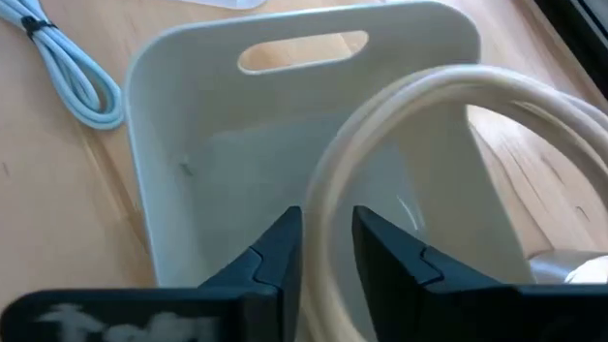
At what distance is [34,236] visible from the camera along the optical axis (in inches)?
5.73

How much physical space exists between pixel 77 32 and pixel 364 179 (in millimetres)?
181

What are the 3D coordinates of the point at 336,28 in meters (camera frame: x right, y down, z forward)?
(0.012, -0.054, 0.120)

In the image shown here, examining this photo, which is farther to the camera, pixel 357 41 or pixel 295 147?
pixel 357 41

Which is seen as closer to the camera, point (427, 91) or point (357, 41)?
point (427, 91)

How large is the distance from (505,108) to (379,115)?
51 millimetres

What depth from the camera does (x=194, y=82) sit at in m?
0.12

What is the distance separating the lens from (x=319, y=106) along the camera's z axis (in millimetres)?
167

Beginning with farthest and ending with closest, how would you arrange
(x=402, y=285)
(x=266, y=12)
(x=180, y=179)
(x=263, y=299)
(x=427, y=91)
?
(x=266, y=12) → (x=180, y=179) → (x=427, y=91) → (x=402, y=285) → (x=263, y=299)

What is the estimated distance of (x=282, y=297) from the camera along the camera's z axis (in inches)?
2.41

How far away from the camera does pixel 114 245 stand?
5.96 inches

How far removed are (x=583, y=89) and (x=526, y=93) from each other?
0.20m

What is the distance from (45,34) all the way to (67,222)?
96 millimetres

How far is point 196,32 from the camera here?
100mm

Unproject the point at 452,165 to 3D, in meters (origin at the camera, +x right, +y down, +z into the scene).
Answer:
(0.075, -0.003, 0.159)

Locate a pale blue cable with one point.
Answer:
[75, 79]

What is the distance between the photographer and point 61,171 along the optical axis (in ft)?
0.51

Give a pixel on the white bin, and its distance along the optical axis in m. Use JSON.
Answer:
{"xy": [219, 123], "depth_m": 0.151}

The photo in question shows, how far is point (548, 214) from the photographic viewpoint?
208mm

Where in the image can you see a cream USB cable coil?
(421, 94)
